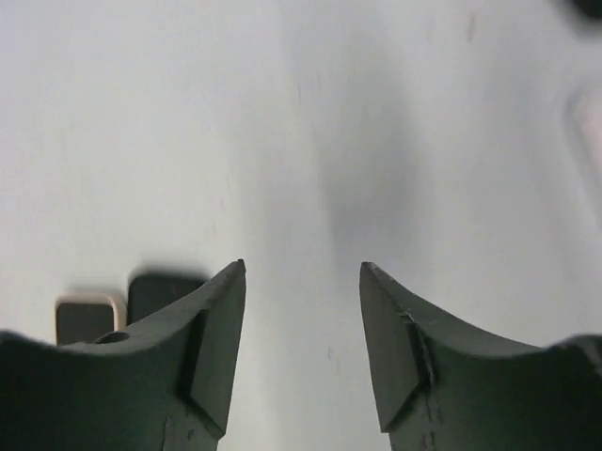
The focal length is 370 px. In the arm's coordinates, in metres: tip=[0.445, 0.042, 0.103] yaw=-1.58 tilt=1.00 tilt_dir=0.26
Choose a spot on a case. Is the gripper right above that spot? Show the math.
Case: at (87, 318)
Going straight down, the gripper lands at: (357, 262)
Gap right in the picture ≈ -0.229 m
Gap up in the picture ≈ -0.049 m
Picture right, in the arm's axes = (cos(yaw), sin(yaw)) = (cos(-1.58), sin(-1.58)) = (-0.009, -1.000)
Picture up, in the arm's axes = (-sin(yaw), cos(yaw)) = (1.000, -0.009)
Move = gap right * picture right + gap up * picture up = -0.229 * (-0.009, -1.000) + (-0.049) * (1.000, -0.009) = (-0.047, 0.229) m
Goal = tip + move = (0.445, 0.042) + (-0.047, 0.229) = (0.398, 0.271) m
Distance to move = sqrt((-0.047)^2 + 0.229^2) = 0.234 m
Lined up (within 0.02 m)? 0.234 >= 0.02, so no
